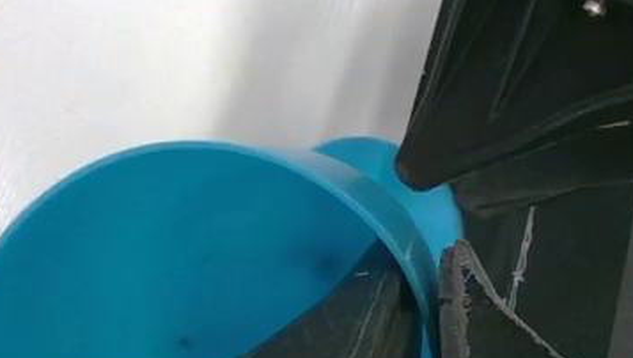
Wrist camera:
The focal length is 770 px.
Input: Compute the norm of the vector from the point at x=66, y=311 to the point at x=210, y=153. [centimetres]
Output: 4.1 centimetres.
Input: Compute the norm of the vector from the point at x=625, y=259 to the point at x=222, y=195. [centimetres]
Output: 33.4 centimetres.
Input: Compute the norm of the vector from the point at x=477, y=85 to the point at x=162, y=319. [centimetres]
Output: 10.8 centimetres.
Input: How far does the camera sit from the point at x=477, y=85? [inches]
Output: 8.7 inches.
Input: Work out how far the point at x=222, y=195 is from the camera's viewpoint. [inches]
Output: 6.6 inches.
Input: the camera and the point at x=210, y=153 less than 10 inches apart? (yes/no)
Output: Yes.
